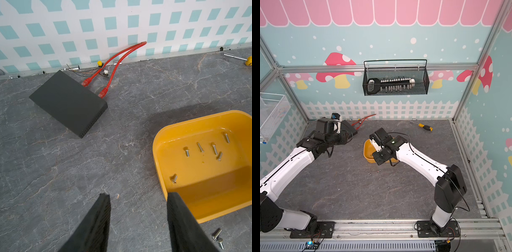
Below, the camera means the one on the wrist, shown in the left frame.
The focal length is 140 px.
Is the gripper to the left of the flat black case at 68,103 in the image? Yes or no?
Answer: No.
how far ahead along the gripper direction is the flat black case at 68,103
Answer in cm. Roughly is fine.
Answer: 26 cm.
